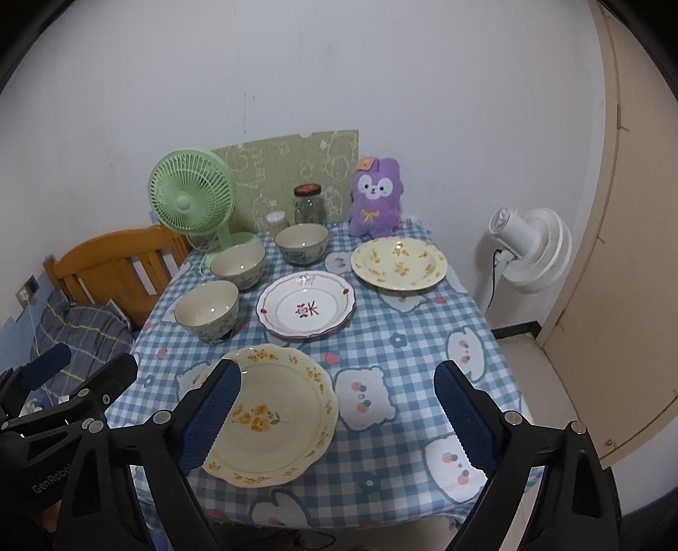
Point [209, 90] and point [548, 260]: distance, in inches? My estimate is 40.5 inches.
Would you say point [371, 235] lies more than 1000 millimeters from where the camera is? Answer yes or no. no
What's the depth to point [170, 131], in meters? 0.524 meters from the camera.
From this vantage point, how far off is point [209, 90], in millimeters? Approximately 473 millimeters.
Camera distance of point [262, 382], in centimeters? Somewhere near 35.6 centimeters.
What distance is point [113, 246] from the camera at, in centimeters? 68.5 centimeters, roughly.
